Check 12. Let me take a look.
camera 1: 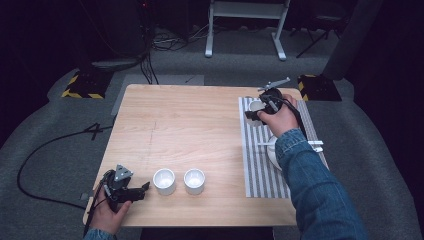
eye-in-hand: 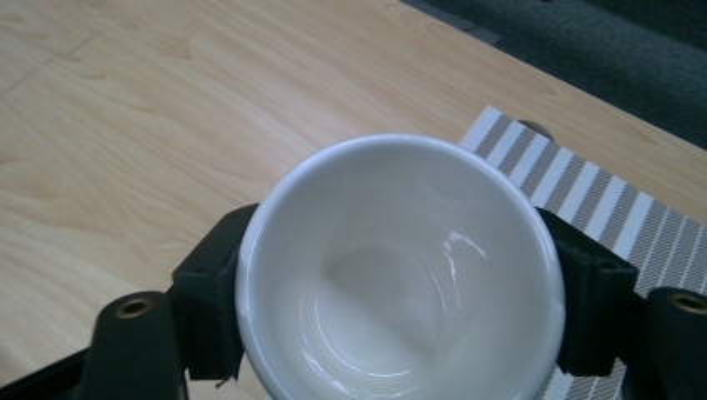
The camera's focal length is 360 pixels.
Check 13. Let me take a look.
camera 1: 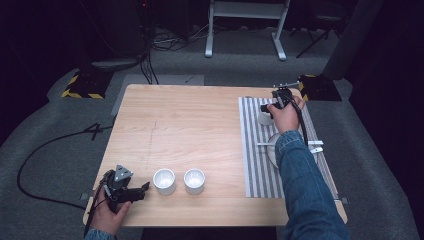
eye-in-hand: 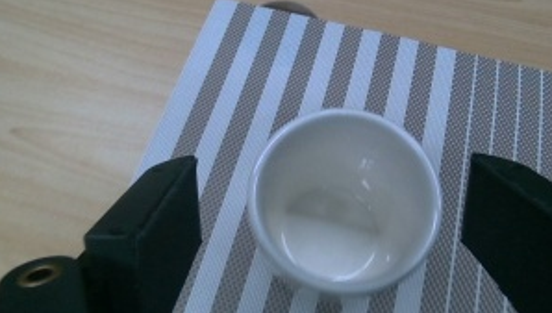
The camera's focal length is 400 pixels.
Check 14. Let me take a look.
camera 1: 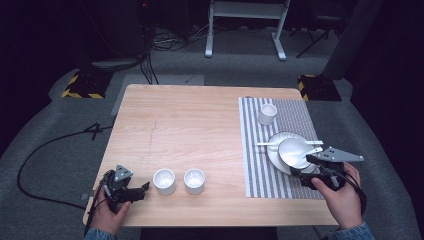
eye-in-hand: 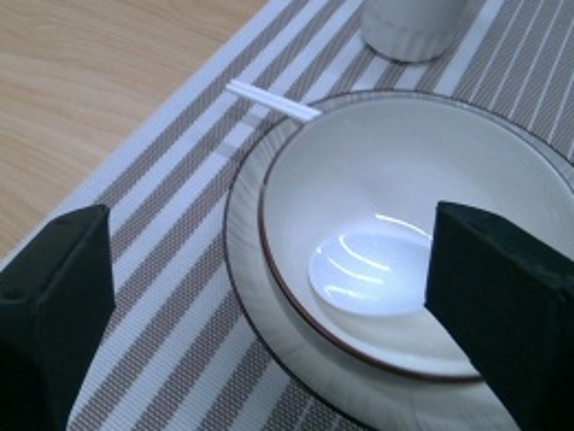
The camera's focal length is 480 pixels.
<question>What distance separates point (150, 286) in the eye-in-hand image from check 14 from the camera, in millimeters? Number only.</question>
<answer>231</answer>
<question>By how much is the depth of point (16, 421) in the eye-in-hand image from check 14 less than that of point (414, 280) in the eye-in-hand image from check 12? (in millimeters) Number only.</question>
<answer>28</answer>
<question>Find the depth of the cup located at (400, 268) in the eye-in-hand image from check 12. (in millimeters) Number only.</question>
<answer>94</answer>
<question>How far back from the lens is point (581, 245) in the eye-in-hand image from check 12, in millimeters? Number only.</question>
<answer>74</answer>
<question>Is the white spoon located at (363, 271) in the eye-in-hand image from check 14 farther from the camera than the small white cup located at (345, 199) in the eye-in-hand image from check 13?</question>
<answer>yes</answer>
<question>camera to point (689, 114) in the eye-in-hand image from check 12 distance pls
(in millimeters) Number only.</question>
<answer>1141</answer>
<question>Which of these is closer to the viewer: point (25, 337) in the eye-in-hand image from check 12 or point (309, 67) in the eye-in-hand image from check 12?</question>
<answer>point (25, 337) in the eye-in-hand image from check 12</answer>
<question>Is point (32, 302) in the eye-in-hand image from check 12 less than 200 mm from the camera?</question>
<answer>no</answer>
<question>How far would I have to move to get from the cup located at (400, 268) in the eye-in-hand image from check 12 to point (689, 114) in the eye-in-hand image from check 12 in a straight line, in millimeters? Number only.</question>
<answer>1513</answer>
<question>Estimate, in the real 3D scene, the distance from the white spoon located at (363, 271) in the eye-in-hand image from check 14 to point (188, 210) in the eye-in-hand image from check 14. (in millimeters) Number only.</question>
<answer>101</answer>
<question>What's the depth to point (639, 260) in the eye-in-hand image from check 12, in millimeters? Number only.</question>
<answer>266</answer>
